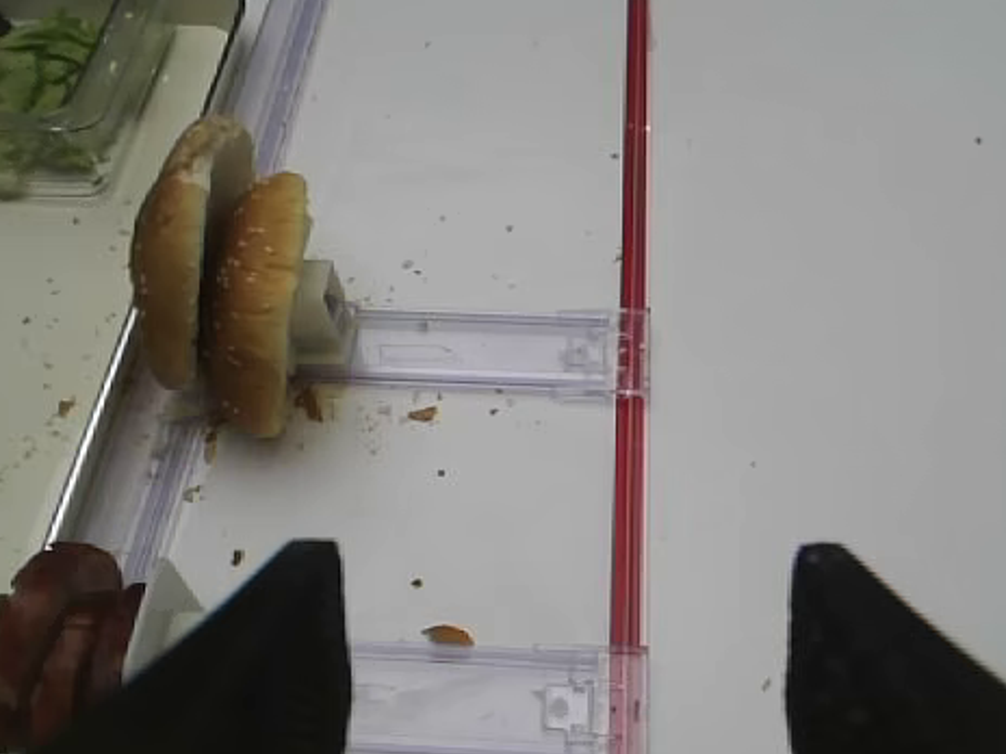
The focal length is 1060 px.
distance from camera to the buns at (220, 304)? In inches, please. Its depth is about 13.2 inches.
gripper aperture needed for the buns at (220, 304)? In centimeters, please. 2.6 centimeters
